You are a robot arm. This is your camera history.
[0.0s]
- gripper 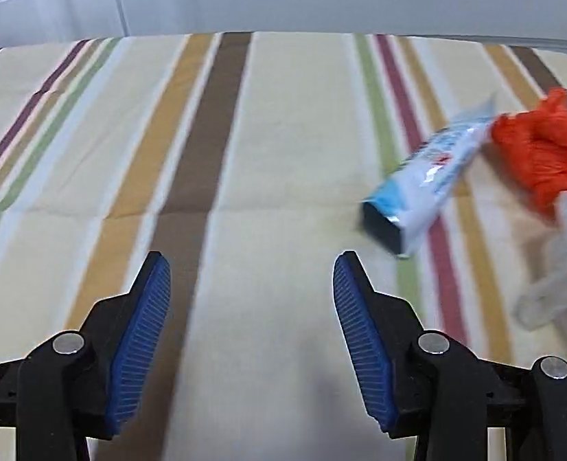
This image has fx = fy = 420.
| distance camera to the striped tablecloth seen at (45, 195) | 0.24m |
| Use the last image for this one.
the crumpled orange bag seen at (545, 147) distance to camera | 0.20m |
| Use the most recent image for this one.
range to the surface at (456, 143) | 0.22m |
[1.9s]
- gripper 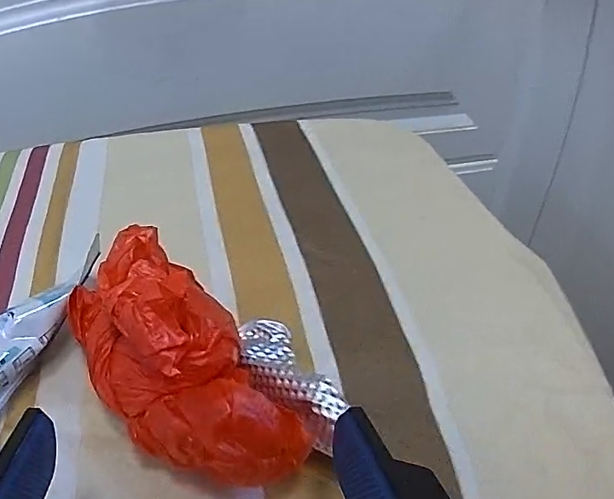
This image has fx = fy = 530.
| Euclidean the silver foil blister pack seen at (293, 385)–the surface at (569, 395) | 0.12m |
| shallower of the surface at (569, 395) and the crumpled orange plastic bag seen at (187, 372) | the crumpled orange plastic bag seen at (187, 372) |
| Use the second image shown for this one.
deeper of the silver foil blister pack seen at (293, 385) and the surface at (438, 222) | the surface at (438, 222) |
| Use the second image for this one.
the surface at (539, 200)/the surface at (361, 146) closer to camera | the surface at (361, 146) |
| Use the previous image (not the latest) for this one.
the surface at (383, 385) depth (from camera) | 0.08m |
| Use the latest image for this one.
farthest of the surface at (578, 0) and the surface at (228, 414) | the surface at (578, 0) |
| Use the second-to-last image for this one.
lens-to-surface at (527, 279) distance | 0.20m |
